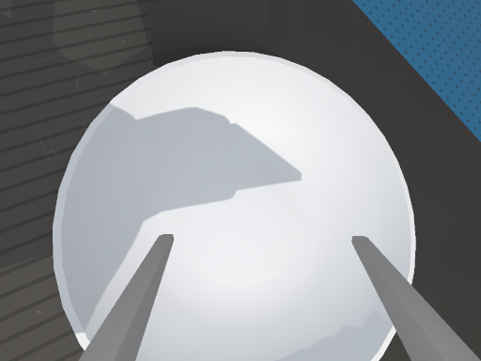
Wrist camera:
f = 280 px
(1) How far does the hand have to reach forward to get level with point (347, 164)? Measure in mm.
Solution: around 54 mm
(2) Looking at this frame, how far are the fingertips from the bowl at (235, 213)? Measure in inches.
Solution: around 1.6 in
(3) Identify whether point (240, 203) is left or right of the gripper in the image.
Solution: left
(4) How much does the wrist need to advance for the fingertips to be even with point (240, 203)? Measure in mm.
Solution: around 41 mm
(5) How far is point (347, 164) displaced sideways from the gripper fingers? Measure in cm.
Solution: right: 5.5 cm
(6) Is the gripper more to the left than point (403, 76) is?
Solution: yes
